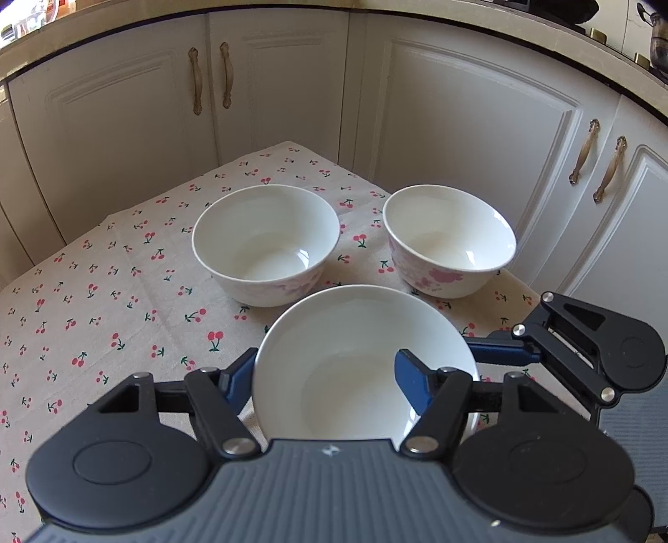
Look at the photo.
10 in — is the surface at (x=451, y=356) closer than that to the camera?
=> Yes
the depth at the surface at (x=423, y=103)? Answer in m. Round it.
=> Depth: 0.60 m.
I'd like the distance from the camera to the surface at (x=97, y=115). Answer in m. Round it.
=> I'd say 0.36 m.
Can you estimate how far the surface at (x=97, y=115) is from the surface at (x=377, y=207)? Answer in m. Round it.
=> Roughly 0.50 m.
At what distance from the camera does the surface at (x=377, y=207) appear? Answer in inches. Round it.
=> 13 in.
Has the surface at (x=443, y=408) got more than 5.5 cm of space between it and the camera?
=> Yes
